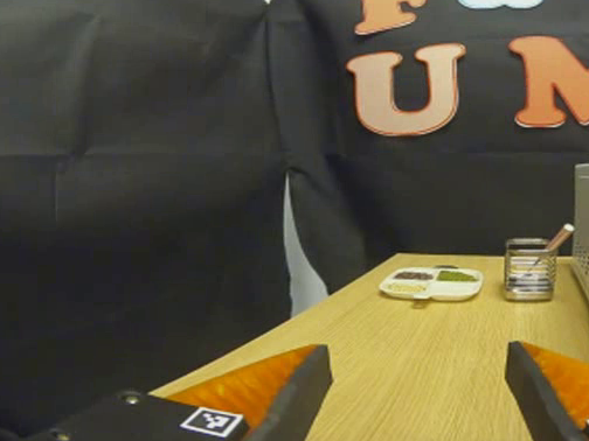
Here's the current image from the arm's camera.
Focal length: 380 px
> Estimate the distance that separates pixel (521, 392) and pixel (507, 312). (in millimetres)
437 mm
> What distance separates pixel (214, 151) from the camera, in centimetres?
101.0 cm
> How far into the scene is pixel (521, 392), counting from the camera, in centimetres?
10.7 cm
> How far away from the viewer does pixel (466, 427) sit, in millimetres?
245 mm
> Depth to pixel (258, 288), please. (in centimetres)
114.3 cm
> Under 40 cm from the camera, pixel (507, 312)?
No
